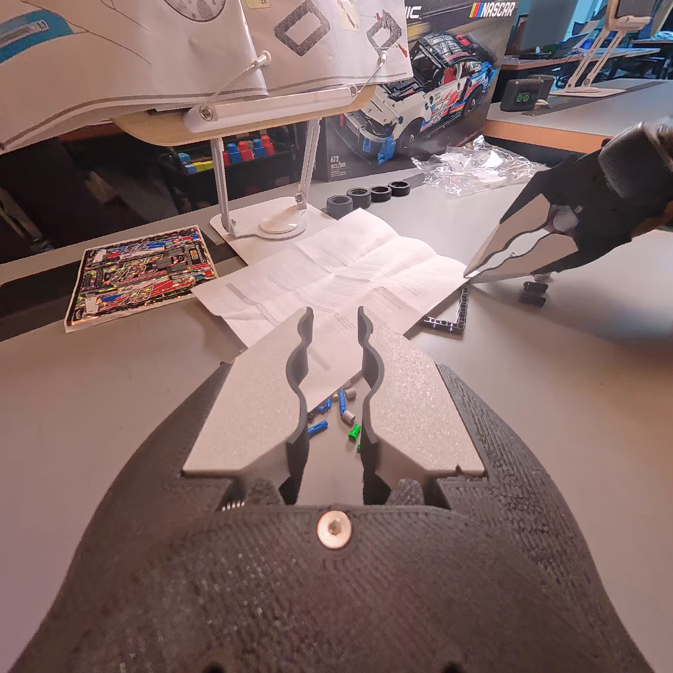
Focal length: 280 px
Q: What's the camera depth reading for the sticker sheet at (142, 273), in centimetres? Tell me briefly.
A: It's about 37.2 cm away.
Q: What's the camera depth reading for the grey table at (109, 400), in centimetres? Tell me briefly.
A: It's about 23.8 cm away.
Q: What's the camera depth reading for the crumpled plastic bag at (477, 167), in centimetres? Tell me briefly.
A: It's about 56.1 cm away.
Q: What's the camera depth reading for the white book stand at (269, 225), in centimetres? Tell me briefly.
A: It's about 43.3 cm away.
Q: What's the camera depth reading for the surface at (26, 448), in centimetres? Tell me briefly.
A: It's about 21.1 cm away.
